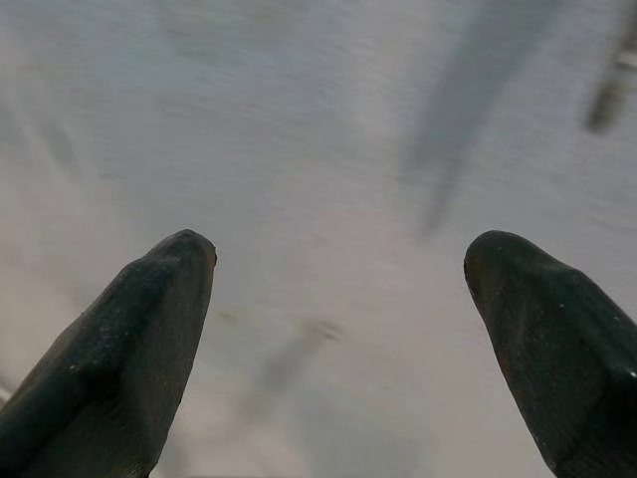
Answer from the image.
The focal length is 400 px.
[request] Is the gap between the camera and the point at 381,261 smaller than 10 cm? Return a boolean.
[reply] False
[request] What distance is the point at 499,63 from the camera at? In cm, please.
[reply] 11.5 cm.
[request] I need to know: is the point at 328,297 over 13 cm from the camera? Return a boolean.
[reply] True
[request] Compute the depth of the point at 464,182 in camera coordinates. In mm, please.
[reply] 140 mm.
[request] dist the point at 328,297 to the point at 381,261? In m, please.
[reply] 0.041 m.
